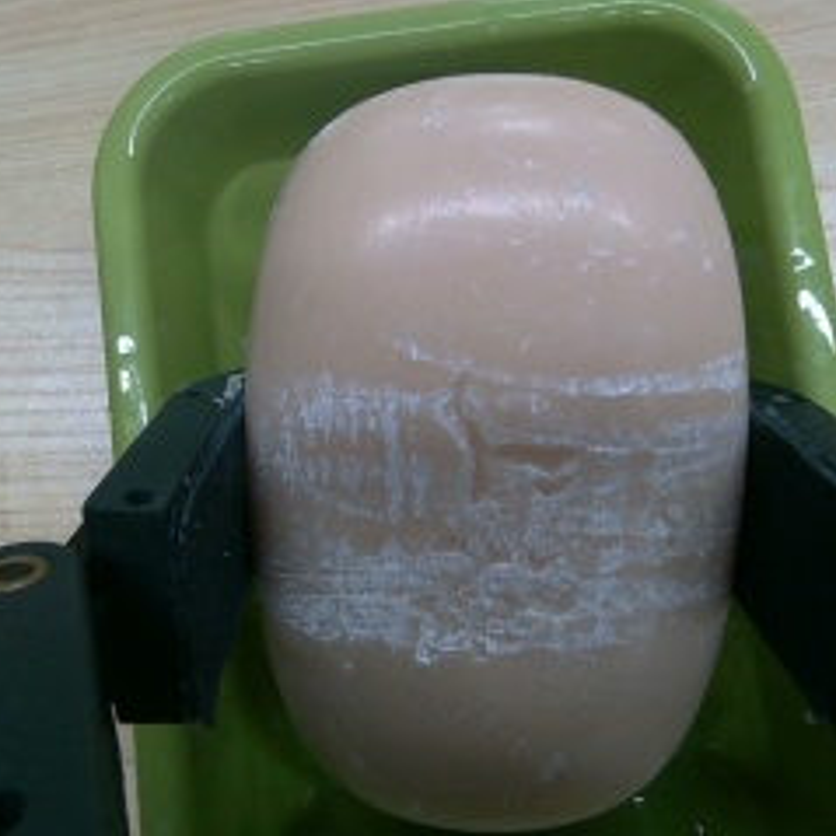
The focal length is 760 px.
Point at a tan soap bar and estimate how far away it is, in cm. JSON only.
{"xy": [494, 372], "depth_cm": 6.6}
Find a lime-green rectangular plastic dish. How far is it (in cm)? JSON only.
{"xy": [229, 110], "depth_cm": 10.7}
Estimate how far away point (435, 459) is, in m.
0.068
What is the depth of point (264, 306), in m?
0.074
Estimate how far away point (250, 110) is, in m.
0.109
